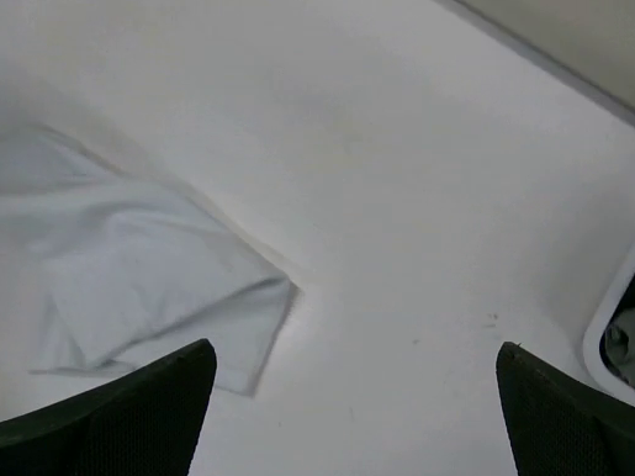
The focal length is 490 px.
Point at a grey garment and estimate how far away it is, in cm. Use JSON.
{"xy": [149, 276], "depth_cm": 47.5}
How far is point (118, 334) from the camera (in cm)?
47.3
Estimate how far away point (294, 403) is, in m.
0.486
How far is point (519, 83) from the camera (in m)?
0.567
